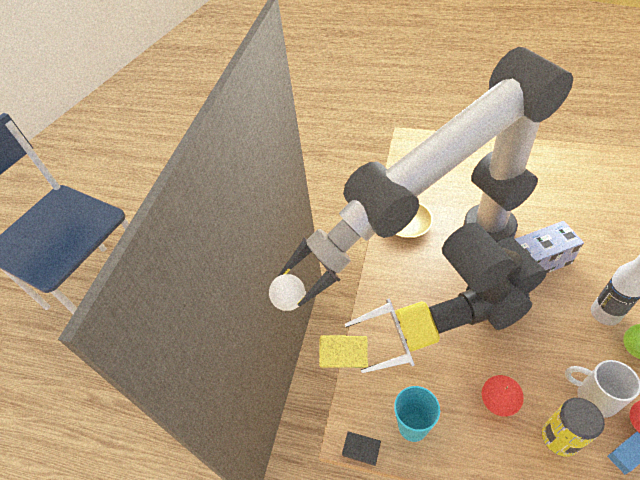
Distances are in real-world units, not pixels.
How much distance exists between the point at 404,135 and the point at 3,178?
103.45 inches

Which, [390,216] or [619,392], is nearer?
[390,216]

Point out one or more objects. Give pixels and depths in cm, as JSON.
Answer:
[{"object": "cup", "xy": [416, 412], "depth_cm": 90.9}, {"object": "sponge", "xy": [343, 352], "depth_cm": 86.7}]

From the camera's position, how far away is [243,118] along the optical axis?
111.3cm

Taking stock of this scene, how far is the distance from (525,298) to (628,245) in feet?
1.36

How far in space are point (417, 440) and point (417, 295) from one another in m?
0.32

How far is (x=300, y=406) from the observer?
6.146 feet

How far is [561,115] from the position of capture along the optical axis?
2.78 meters

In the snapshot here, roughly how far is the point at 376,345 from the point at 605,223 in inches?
25.45

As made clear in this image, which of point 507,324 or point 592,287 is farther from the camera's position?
point 592,287

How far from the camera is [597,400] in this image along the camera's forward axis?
851 millimetres

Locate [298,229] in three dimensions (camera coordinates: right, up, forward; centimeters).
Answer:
(-7.8, 3.8, 172.2)

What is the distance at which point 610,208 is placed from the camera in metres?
1.18

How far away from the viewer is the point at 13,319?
2.25 metres

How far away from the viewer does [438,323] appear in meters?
0.88

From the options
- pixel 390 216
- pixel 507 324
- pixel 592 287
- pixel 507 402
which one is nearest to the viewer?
pixel 390 216

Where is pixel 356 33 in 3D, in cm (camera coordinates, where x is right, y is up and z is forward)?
(27.2, 154.0, 354.0)

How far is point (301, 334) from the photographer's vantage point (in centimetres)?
199.7
